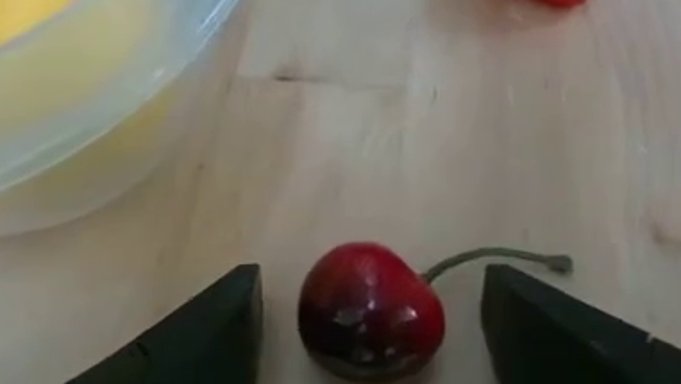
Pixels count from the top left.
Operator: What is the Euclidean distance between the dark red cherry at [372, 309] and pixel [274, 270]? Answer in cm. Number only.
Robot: 3.0
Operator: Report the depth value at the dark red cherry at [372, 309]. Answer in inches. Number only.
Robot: 3.7
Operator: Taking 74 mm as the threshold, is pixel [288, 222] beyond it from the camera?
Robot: yes
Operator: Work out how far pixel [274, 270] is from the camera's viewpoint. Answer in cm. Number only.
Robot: 11.8
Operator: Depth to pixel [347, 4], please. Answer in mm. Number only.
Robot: 159
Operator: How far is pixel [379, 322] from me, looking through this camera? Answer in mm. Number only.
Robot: 95
